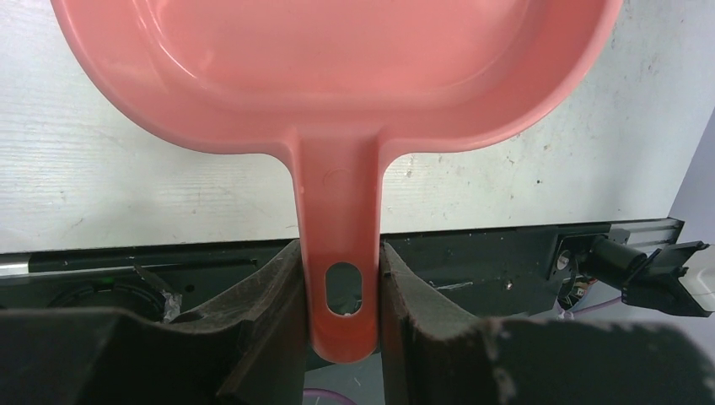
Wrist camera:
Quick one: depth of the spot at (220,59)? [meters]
Roughly 0.110 meters
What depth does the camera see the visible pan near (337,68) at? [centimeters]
Roughly 11.2 centimeters
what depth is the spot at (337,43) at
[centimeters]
Roughly 11.0 centimeters
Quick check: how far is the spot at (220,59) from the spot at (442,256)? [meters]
Roughly 0.328 meters
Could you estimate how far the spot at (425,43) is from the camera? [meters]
Roughly 0.110 meters
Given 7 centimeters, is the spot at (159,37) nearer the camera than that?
No
